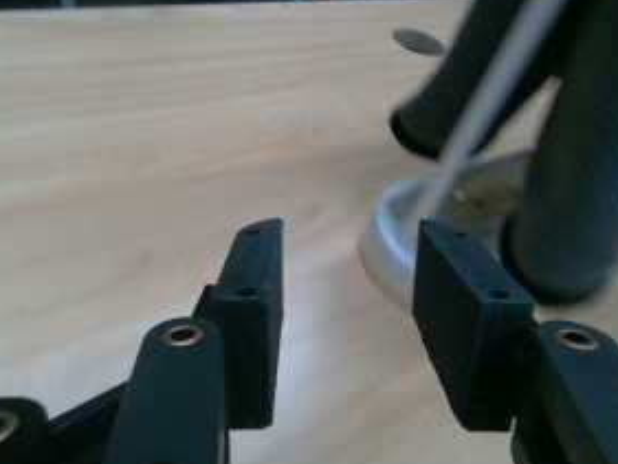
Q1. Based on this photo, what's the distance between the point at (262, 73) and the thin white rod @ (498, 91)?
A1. roughly 21.7 cm

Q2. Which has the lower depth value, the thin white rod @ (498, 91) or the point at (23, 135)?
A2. the thin white rod @ (498, 91)

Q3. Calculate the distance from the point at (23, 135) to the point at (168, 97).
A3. roughly 8.5 cm

